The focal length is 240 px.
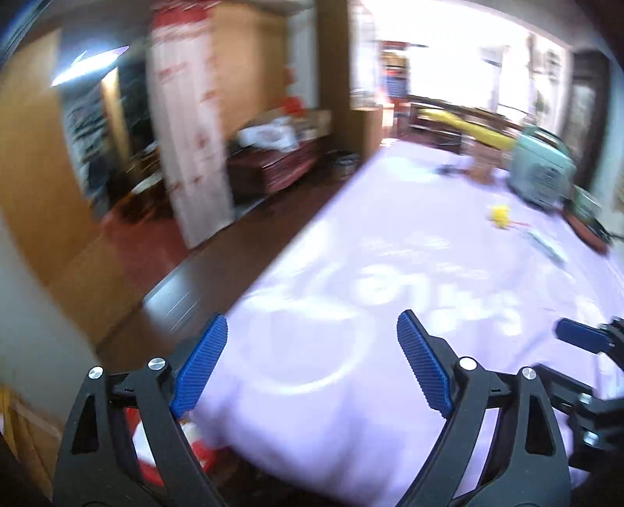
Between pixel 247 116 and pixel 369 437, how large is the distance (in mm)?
2186

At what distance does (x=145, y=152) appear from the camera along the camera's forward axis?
252.1 cm

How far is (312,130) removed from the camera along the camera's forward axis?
2078 millimetres

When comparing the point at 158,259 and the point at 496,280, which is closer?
the point at 496,280

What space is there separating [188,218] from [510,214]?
6.154 ft

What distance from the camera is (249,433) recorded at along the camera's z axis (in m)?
0.161

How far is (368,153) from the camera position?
93.19 inches

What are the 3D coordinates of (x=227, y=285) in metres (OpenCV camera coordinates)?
(-0.503, 0.213, 1.365)

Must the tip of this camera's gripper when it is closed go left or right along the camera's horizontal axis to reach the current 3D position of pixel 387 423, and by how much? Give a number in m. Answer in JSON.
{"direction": "right", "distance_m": 0.069}

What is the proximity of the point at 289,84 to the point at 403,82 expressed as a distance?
312.3 cm

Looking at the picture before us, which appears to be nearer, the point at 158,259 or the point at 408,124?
the point at 158,259

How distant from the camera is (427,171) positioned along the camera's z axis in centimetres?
59.3

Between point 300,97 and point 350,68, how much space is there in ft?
2.080

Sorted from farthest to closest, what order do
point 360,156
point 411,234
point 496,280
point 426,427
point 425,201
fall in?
point 360,156 → point 425,201 → point 411,234 → point 496,280 → point 426,427

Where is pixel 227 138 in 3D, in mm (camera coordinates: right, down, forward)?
(-679, -891, 1690)

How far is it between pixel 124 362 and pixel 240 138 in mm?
1761

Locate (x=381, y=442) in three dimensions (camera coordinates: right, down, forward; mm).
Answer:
(61, 168, 152)

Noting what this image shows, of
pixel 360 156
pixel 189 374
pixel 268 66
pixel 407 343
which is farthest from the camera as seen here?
pixel 360 156

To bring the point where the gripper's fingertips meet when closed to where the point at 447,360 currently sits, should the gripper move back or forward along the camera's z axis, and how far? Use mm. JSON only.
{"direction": "back", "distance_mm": 60}

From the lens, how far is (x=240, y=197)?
190.8 centimetres

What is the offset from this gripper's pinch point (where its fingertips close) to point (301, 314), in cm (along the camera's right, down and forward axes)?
(-1.1, 3.8, 13.1)

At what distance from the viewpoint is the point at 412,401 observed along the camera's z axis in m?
0.181

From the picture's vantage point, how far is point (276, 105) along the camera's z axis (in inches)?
80.88

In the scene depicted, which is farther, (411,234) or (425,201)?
(425,201)

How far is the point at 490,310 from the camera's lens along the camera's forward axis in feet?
0.820

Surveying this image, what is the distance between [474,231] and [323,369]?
375 mm

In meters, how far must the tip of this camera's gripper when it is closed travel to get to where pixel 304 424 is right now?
0.125
